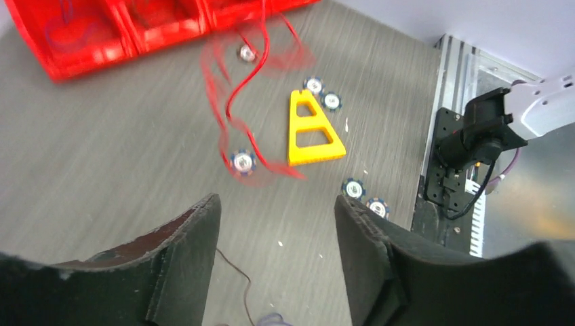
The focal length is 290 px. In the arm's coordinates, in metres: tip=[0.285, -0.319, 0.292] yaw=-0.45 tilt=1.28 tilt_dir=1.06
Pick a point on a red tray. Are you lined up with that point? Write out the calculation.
Red tray: at (81, 52)
Where the gripper would land if lowered vertically: (245, 255)
Gap right in the picture: about -0.250 m
Gap up in the picture: about 0.266 m
Picture right, in the arm's axes = (cos(yaw), sin(yaw)) = (cos(-0.45), sin(-0.45)) = (0.900, -0.435)
Picture up, in the arm's axes = (-sin(yaw), cos(yaw)) = (0.435, 0.900)
Move = gap right * picture right + gap up * picture up = -0.250 * (0.900, -0.435) + 0.266 * (0.435, 0.900) = (-0.109, 0.348) m
New position = tip + move = (0.285, -0.319) + (-0.109, 0.348) = (0.176, 0.029) m
Distance to move = sqrt((-0.109)^2 + 0.348^2) = 0.365 m
Lined up (within 0.02 m)? 0.365 >= 0.02, so no
